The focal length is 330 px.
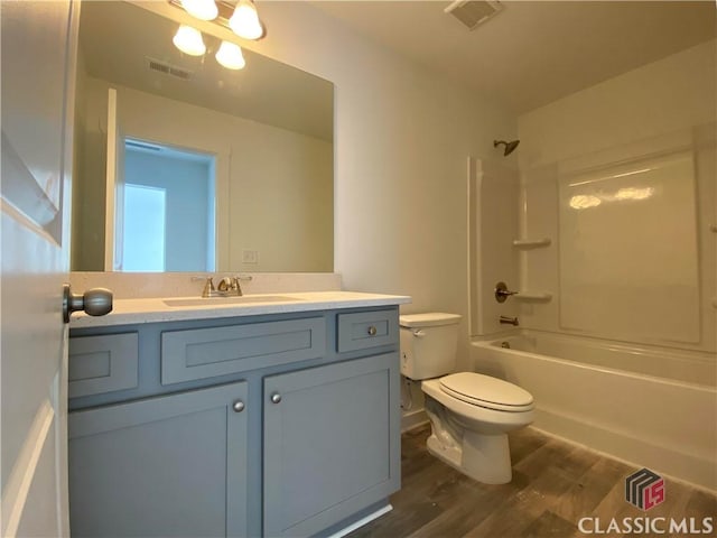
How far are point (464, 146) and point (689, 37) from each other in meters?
1.33

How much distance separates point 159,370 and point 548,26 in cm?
245

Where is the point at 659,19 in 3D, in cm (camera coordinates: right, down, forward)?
(163, -135, 178)

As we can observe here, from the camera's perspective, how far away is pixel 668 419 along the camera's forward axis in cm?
158

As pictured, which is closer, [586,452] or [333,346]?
[333,346]

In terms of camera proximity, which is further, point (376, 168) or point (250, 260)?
point (376, 168)

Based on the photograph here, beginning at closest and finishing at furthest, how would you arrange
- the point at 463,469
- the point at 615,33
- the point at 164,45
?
the point at 164,45 → the point at 463,469 → the point at 615,33

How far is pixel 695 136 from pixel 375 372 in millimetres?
2411

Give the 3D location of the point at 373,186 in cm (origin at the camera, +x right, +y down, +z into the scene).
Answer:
(9, -47, 189)

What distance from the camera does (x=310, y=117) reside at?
1.70 meters

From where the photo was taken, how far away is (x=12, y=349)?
240 mm

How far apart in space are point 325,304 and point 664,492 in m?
1.75

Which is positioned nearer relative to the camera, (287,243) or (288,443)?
(288,443)

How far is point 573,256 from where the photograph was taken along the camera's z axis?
8.21 feet

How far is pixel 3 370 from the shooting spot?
22 centimetres

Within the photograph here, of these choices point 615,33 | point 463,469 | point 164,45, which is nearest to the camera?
point 164,45

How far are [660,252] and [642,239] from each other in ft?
0.42

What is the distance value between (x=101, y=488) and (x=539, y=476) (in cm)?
173

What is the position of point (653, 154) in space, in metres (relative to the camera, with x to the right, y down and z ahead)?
(1.91, -0.74, 2.13)

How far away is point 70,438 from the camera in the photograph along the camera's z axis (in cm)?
73

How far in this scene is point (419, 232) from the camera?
2.10 m

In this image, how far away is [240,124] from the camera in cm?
153

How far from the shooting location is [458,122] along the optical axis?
7.69 feet
